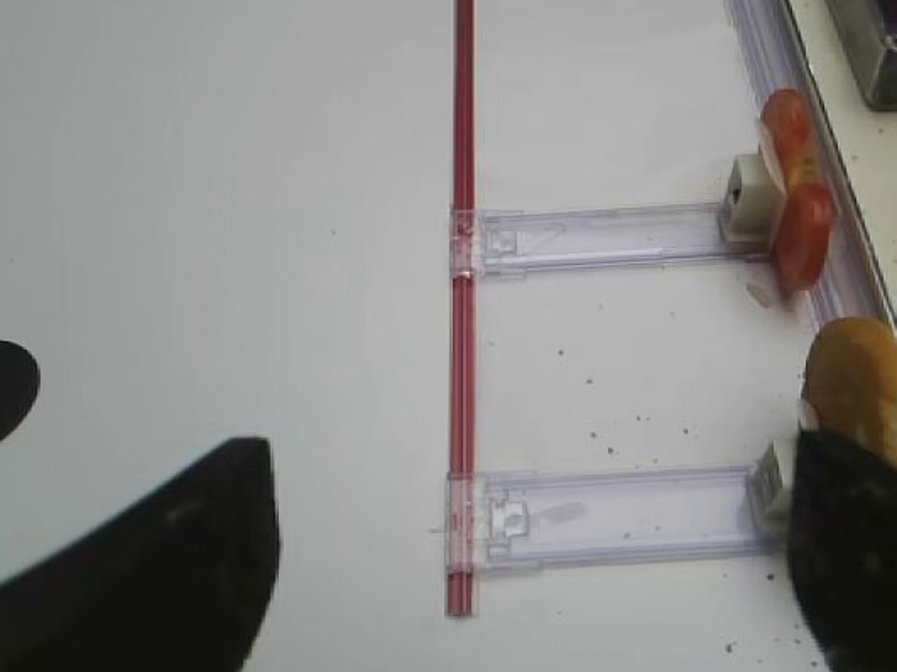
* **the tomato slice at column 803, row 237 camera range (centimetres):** 34
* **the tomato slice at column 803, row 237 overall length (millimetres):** 48
